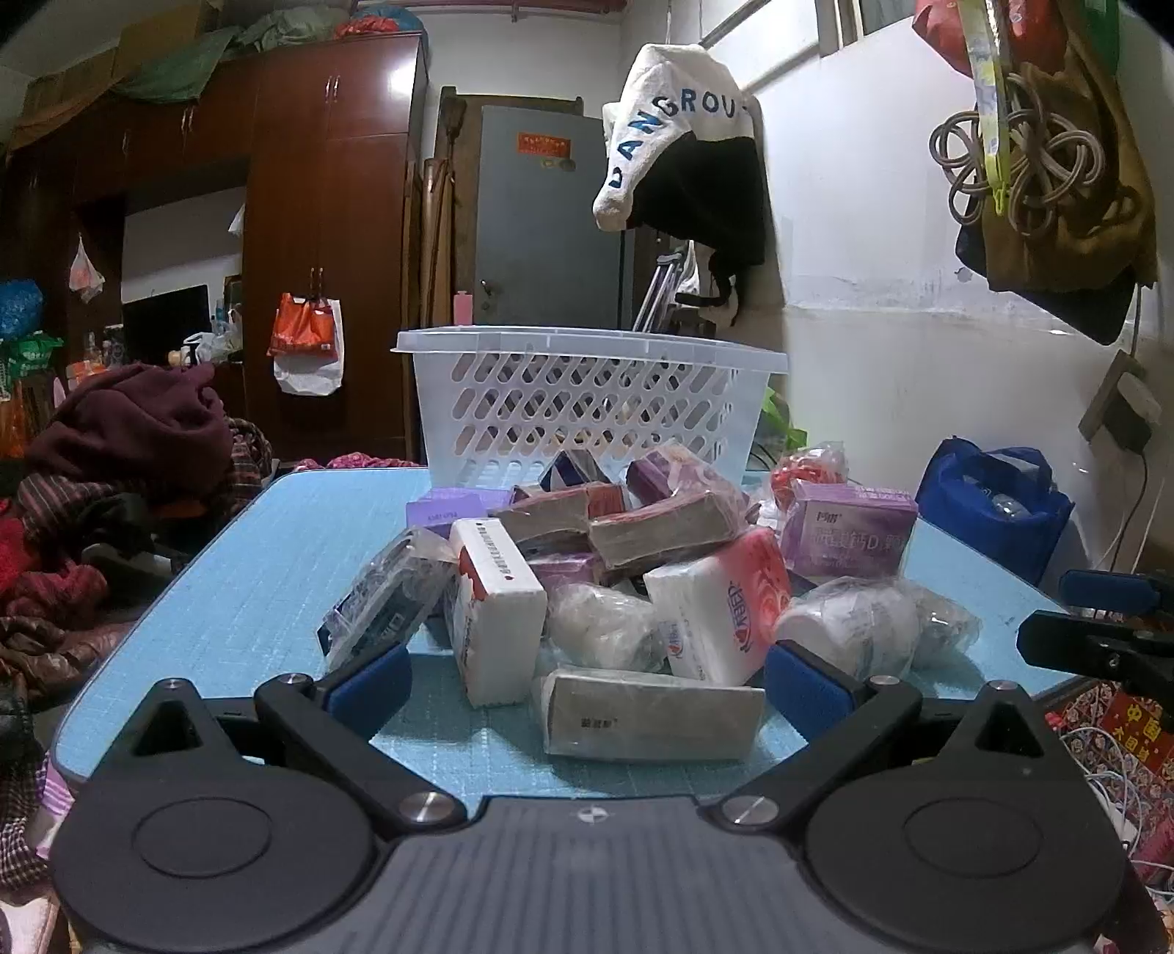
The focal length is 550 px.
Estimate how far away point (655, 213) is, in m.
1.24
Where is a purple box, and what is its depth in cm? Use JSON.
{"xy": [848, 533], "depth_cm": 24.0}
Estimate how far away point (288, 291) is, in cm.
206.1
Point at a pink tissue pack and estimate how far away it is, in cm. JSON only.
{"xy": [723, 610], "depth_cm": 20.7}
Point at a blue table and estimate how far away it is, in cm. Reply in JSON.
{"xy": [243, 588], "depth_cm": 26.8}
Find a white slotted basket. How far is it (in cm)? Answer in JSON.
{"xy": [588, 401], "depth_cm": 37.2}
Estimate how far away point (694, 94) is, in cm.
115.6
